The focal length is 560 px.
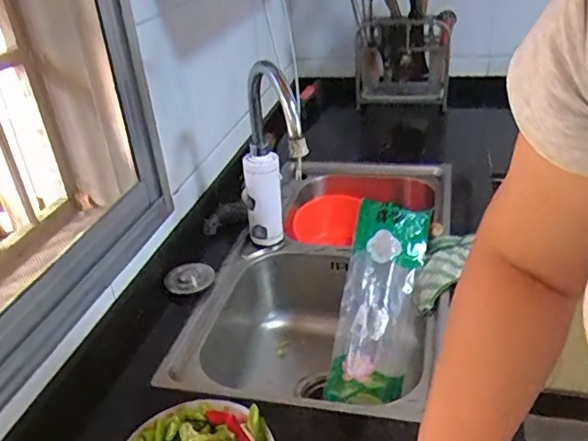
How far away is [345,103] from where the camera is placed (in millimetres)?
1725

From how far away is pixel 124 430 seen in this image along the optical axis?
0.75m

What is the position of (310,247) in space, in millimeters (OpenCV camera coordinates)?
(32, 52, 1052)

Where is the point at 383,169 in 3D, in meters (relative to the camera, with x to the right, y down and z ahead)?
(0.206, -0.117, 1.276)

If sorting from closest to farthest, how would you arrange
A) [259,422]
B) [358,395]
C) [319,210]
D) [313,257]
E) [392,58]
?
[259,422] → [358,395] → [313,257] → [319,210] → [392,58]

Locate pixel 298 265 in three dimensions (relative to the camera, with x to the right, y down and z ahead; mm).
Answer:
(8, 85, 1043)

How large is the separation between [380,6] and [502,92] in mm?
449

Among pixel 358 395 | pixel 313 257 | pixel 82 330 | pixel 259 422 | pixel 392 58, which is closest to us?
pixel 259 422

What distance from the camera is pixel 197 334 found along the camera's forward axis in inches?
33.81

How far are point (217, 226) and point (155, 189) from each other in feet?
0.58

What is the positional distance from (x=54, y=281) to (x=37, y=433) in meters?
0.18

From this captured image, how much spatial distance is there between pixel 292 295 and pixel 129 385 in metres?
0.38

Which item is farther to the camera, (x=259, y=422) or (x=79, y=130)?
(x=79, y=130)

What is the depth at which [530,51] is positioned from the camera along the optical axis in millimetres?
328

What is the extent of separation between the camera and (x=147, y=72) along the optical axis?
88.6cm

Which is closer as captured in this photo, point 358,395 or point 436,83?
point 358,395

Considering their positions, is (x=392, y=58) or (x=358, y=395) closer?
(x=358, y=395)

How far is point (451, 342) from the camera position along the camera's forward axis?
41.4cm

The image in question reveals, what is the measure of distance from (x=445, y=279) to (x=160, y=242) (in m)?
0.49

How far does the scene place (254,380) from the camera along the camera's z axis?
1007mm

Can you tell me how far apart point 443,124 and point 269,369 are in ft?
3.00

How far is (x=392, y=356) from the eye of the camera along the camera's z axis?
904 mm

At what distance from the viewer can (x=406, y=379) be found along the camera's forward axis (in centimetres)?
89.5
